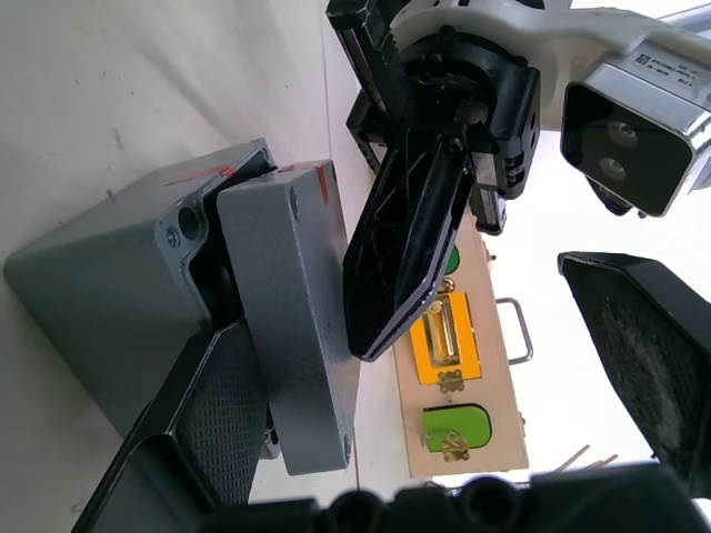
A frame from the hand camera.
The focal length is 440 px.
Ranking pixel column 691, row 458 and pixel column 304, row 185 by distance from the camera, which comes out farther? Pixel column 304, row 185.
Which is more close to camera, pixel column 400, row 452 or pixel column 160, row 16? Pixel column 160, row 16.
distance camera pixel column 671, row 514
(Unit: m) Approx. 0.045 meters.
Can you tell me which is farther away, pixel column 403, row 423 or pixel column 527, row 27? Pixel column 403, row 423.
For the log: distance between pixel column 304, row 185 and pixel column 691, row 458? (Unit: m) Approx. 0.081 meters.
What's the straight distance from pixel column 160, row 16 over to pixel column 671, row 514? (Unit: m) Approx. 0.183 meters.
